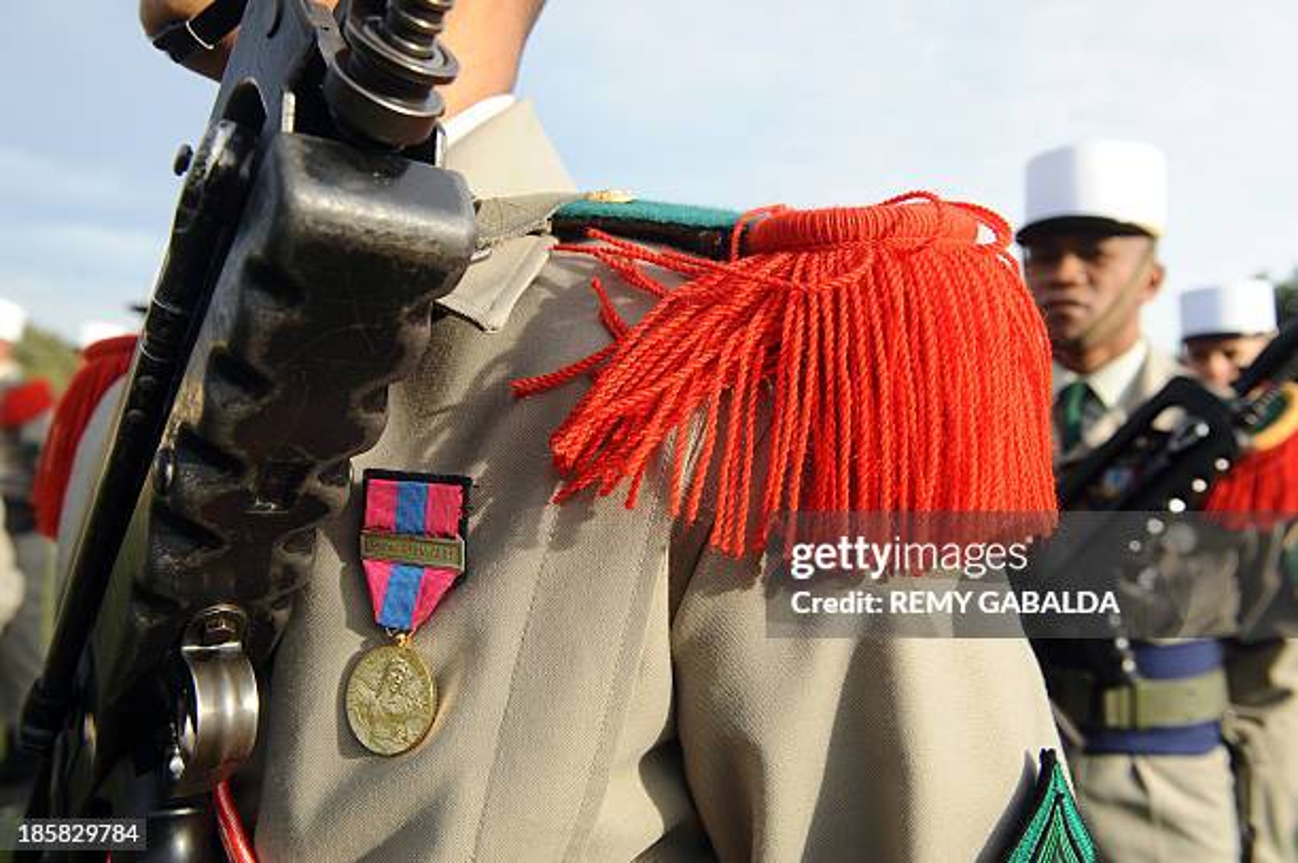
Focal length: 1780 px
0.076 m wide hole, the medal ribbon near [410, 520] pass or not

yes

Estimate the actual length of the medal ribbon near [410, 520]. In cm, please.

Looks like 5.1 cm.

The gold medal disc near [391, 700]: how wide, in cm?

My estimate is 3.0 cm.

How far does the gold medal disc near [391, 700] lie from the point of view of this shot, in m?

0.588 m, roughly.

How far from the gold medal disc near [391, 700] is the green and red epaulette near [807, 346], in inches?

They're about 7.1 in apart.

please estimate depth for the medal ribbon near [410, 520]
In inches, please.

The medal ribbon near [410, 520] sits about 23.7 in away.

